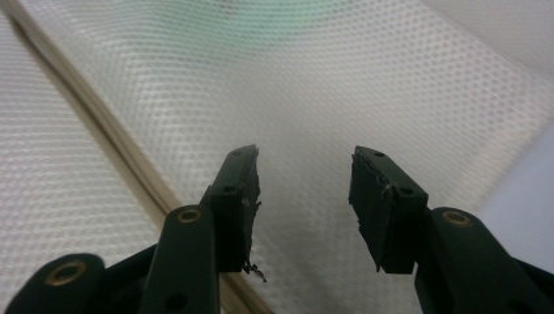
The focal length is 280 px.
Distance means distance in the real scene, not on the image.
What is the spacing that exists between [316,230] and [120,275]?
0.087 m

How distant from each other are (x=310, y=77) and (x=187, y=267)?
0.134 meters

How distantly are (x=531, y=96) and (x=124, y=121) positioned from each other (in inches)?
8.66

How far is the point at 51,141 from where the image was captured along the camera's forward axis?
0.473 feet

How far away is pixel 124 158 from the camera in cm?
14.1

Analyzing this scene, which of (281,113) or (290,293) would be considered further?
(281,113)

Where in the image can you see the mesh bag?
(325, 84)

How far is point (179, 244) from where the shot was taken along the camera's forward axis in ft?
0.199

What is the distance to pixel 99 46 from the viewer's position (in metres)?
0.155

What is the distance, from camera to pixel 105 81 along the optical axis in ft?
0.497

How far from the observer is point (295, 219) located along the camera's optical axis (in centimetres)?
13.2

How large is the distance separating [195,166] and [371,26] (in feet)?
0.438

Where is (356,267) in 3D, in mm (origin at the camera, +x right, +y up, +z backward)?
(35, -48, -123)

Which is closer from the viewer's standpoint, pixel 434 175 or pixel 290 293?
pixel 290 293

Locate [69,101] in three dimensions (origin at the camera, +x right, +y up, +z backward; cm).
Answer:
(-11.3, 3.1, -15.4)

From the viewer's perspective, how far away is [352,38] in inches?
6.78

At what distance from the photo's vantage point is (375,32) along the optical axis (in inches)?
6.76
